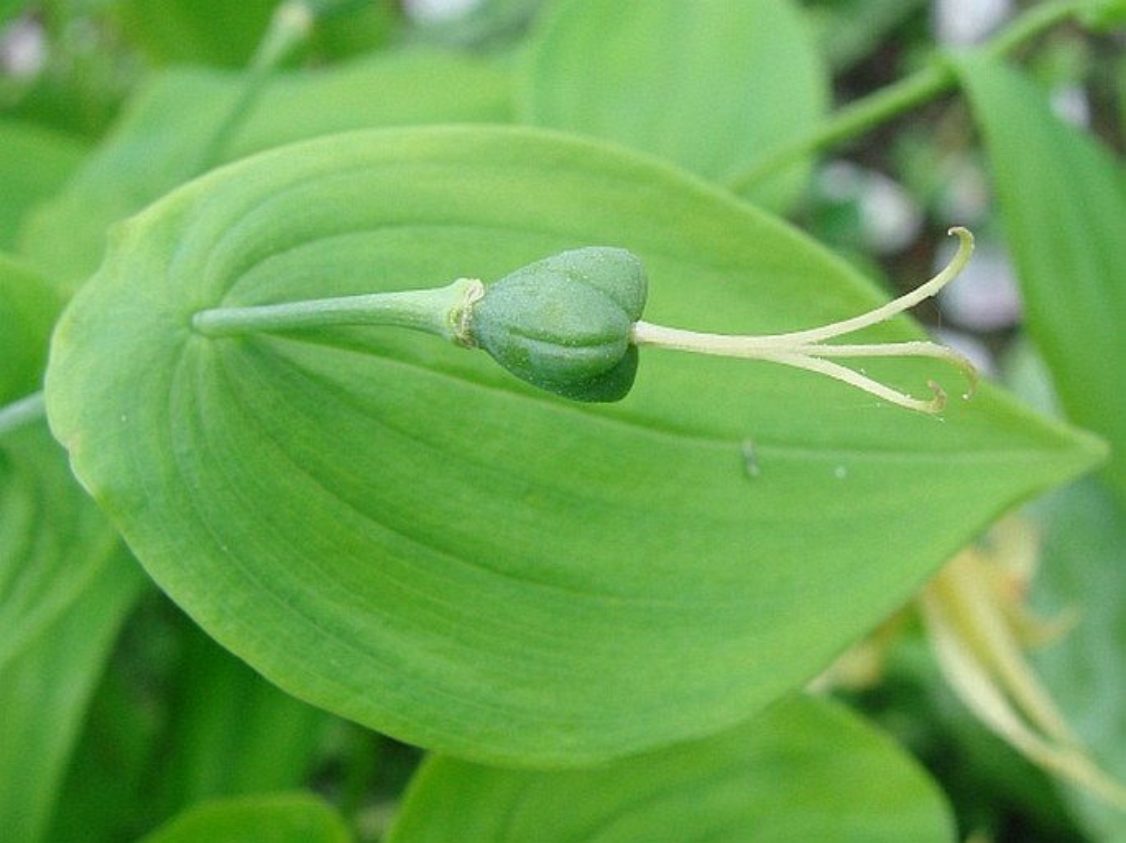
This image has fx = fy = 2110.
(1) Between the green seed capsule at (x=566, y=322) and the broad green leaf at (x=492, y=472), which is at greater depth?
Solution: the broad green leaf
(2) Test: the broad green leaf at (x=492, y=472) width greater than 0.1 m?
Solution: no
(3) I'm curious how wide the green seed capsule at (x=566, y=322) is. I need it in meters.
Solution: about 0.011 m
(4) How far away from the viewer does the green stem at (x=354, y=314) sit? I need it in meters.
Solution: about 0.146 m
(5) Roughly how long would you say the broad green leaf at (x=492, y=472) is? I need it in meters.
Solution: about 0.081 m
